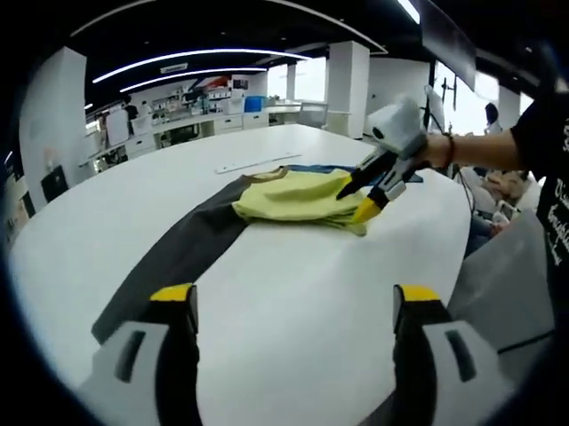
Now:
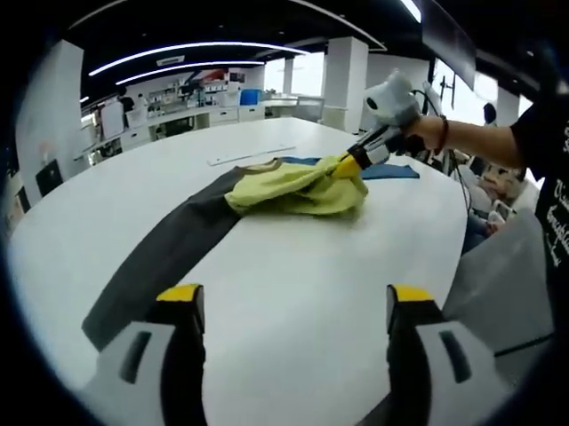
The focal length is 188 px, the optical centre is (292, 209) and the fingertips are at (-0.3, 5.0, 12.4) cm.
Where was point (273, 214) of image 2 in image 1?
[279, 222]
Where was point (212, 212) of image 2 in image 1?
[219, 220]
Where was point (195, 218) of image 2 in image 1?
[203, 226]
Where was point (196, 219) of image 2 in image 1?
[204, 227]
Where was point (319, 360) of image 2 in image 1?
[324, 362]
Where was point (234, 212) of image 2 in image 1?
[241, 219]
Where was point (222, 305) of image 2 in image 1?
[229, 310]
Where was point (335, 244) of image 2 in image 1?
[341, 251]
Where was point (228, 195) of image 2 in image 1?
[235, 204]
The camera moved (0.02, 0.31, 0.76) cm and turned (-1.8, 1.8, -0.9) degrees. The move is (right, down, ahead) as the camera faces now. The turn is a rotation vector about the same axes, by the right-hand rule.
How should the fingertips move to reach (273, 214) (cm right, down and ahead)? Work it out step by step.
In image 1: (279, 222)
Lens distortion: small
With the camera's turn undone = (279, 222) rotated by (1.8, -1.8, 0.9) degrees = (273, 216)
Parallax in y = 216 − 214 = 2 px, too small to triangulate
Depth by eye ≈ 31.8 cm
Right of the camera = (x − centre x) × depth ÷ focal length = (273 − 292) × 31.8 ÷ 188 = -3.2 cm
Down from the camera = (y − centre y) × depth ÷ focal length = (214 − 209) × 31.8 ÷ 188 = 0.8 cm
From the fingertips = (right, down, depth) − fingertips = (-3.2, 0.8, 31.8) − (-0.3, 5.0, 12.4) = (-2.9, -4.2, 19.4) cm
Is that point where the fingertips would close? no
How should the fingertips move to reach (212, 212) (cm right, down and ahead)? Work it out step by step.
In image 1: (219, 220)
Lens distortion: small
With the camera's turn undone = (219, 220) rotated by (1.8, -1.8, 0.9) degrees = (212, 213)
Parallax in y = 213 − 212 = 1 px, too small to triangulate
Depth by eye ≈ 29.0 cm
Right of the camera ≈ -13.3 cm
Down from the camera ≈ 0.4 cm
From the fingertips = (right, down, depth) − fingertips = (-13.3, 0.4, 29.0) − (-0.3, 5.0, 12.4) = (-13.0, -4.6, 16.6) cm
Is that point where the fingertips would close? no
